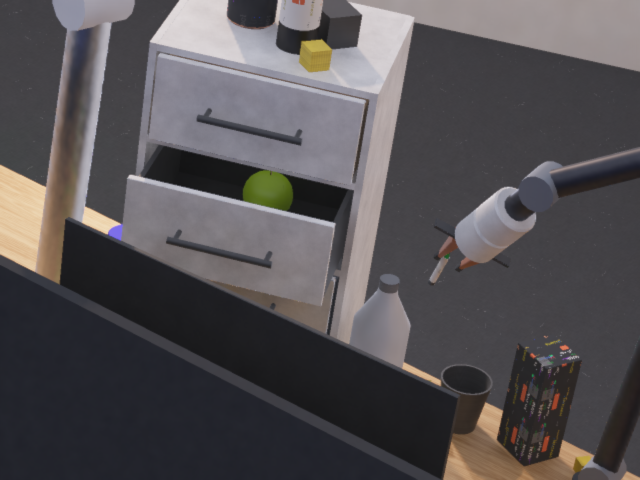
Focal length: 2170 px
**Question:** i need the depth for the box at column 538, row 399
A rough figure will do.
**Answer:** The z-distance from the camera to the box at column 538, row 399 is 3.4 m.

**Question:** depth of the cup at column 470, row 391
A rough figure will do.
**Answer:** The distance from the camera to the cup at column 470, row 391 is 3.5 m.

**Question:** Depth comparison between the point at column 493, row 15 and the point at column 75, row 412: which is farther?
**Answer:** Between the point at column 493, row 15 and the point at column 75, row 412, the object deeper in the scene is the point at column 493, row 15.

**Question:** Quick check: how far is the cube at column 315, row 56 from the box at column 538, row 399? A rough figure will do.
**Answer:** Going straight from the cube at column 315, row 56 to the box at column 538, row 399 covers 0.7 m.

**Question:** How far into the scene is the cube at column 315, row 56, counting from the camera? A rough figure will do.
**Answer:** In this image, the depth of the cube at column 315, row 56 is roughly 3.1 m.

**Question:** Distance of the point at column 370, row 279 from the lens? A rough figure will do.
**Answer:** The point at column 370, row 279 sits 5.1 m from the camera.

